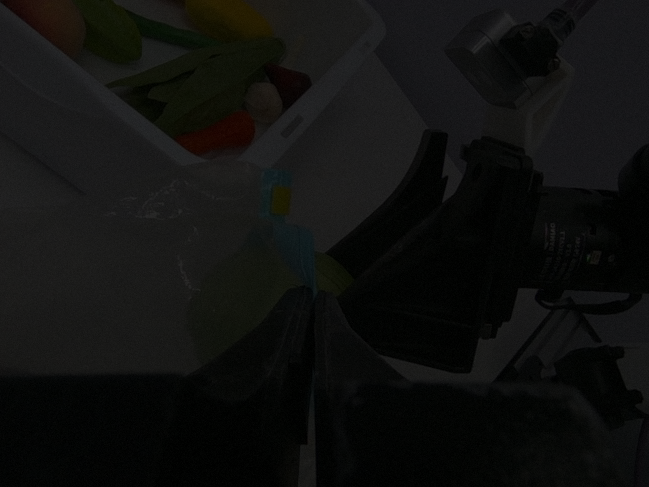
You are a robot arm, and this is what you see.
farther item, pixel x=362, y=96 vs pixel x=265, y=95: Pixel x=362, y=96.
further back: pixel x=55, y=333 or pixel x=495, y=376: Pixel x=495, y=376.
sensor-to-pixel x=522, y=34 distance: 188 mm.
